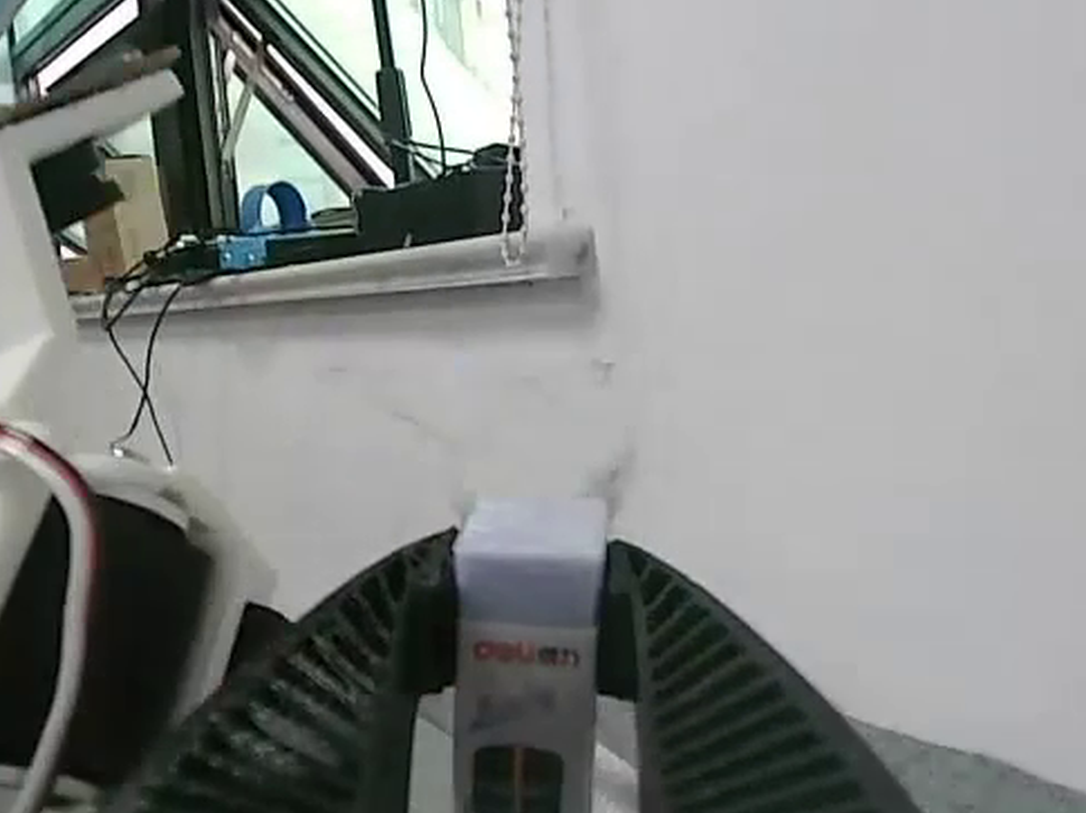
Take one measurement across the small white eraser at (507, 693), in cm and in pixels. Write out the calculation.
Actual span ≈ 1.7 cm
Endpoints: (455, 693), (596, 695)
Apparent span = √((596 - 455)² + (695 - 693)²) = 141 px
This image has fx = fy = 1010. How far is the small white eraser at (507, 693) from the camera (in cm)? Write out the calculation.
Distance = focal length · actual span / apparent span = 1010 · 1.7 / 141 = 12.2 cm
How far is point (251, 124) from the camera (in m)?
1.12
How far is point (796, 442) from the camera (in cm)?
53.9
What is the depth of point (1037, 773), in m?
0.46
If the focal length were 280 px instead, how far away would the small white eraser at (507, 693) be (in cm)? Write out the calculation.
Distance = focal length · actual span / apparent span = 280 · 1.7 / 141 = 3.4 cm
